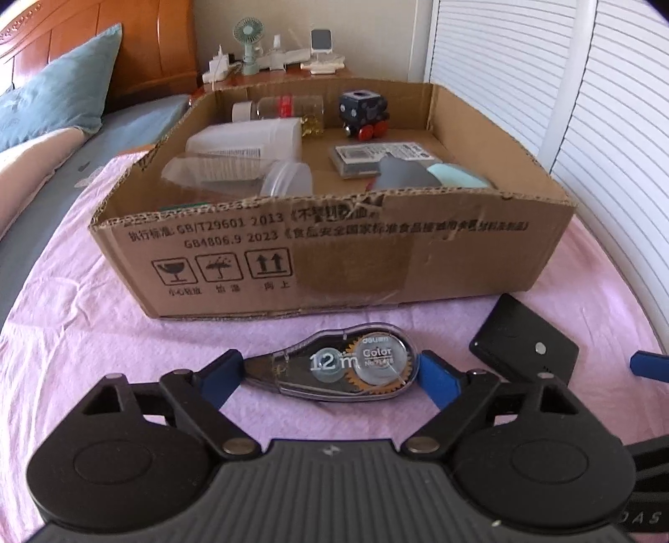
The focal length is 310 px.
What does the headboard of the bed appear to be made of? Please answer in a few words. Polished reddish-brown wood
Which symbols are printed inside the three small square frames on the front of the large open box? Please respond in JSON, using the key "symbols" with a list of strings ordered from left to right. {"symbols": ["glass", "umbrella", "upward arrows"]}
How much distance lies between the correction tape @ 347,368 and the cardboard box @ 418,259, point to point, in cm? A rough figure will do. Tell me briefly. About 6 cm apart.
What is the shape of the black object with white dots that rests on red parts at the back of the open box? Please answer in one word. Cube
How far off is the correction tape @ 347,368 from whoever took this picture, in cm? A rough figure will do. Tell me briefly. It's roughly 14 cm from the lens.
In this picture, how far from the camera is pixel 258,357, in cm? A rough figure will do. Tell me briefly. Somewhere near 14 cm.
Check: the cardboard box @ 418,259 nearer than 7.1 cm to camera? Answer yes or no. no
